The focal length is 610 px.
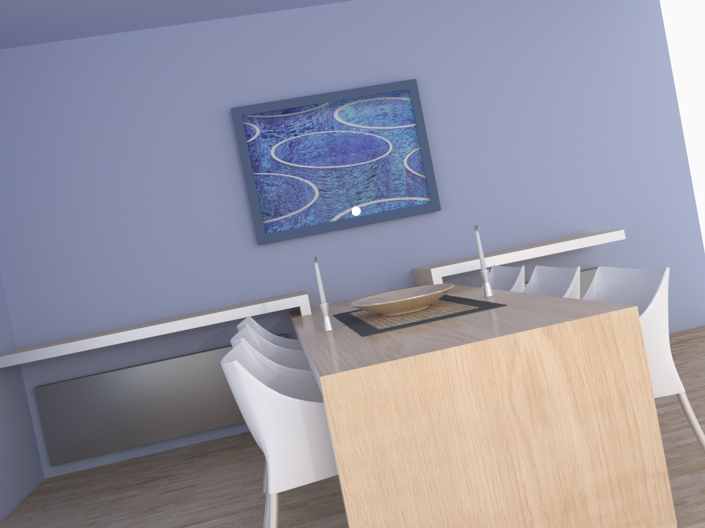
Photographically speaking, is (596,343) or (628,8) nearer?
(596,343)

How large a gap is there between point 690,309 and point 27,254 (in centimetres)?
458

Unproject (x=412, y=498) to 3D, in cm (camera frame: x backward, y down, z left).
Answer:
(-179, 69, -18)

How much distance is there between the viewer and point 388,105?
409 cm

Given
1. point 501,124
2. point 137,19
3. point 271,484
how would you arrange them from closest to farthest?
point 271,484 → point 137,19 → point 501,124

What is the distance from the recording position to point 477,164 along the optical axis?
4248 millimetres

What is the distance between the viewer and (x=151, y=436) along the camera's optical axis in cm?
386

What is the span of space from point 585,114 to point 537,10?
2.65 feet

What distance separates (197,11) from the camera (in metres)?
3.82

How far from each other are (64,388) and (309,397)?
86.2 inches

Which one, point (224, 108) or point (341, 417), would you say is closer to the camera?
point (341, 417)

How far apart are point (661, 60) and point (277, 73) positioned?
278 centimetres

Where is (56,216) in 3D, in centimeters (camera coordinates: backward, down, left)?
(-386, -30, 187)

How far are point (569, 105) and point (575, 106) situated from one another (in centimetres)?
5

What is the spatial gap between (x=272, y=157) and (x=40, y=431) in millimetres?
2273

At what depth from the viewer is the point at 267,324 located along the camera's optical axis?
4.04 meters

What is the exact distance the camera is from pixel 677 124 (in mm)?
4457

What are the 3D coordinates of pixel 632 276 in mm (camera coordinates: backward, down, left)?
(-2370, 47, -1086)

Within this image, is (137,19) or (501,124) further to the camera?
(501,124)

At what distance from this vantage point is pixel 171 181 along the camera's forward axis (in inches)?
156

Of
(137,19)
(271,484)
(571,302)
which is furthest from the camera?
(137,19)

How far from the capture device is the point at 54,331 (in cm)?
386

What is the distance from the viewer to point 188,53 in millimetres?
3972
